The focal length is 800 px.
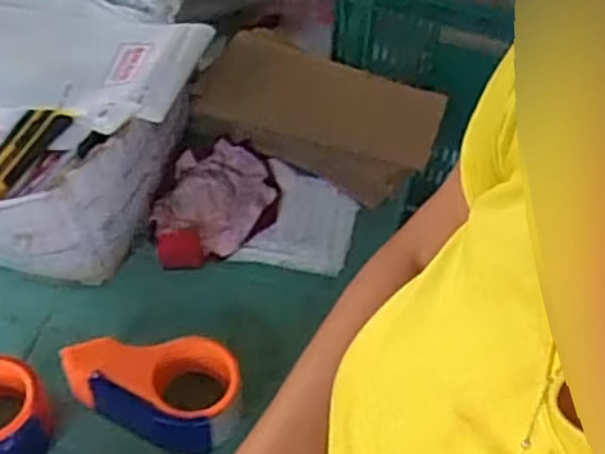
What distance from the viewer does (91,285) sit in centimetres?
82.9

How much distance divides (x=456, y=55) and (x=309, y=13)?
0.333 metres

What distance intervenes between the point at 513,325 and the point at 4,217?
559 millimetres

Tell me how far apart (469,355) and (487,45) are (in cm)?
66.5

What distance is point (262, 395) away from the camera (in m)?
0.740

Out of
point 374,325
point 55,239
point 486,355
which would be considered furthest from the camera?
point 55,239

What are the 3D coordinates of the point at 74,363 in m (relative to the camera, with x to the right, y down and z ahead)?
(-0.201, 0.121, 0.700)

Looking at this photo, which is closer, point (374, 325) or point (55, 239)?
point (374, 325)

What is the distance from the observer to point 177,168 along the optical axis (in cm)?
87.8

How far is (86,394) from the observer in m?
0.710

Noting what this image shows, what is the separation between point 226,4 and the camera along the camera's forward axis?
1168mm

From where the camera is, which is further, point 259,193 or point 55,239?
point 259,193

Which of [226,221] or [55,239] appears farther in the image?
[226,221]

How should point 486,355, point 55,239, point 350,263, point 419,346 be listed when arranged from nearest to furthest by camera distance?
point 486,355 → point 419,346 → point 55,239 → point 350,263

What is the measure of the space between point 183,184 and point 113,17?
200mm

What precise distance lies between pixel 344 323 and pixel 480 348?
22.2cm

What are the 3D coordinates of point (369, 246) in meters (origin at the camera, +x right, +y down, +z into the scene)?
(0.072, 0.021, 0.857)

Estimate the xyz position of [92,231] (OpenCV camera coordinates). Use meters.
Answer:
(-0.207, 0.004, 0.784)

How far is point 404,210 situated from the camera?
0.870 meters

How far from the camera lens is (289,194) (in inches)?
34.89

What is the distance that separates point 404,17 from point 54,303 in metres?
0.483

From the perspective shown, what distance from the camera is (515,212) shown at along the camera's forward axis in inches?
11.50

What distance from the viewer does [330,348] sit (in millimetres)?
506
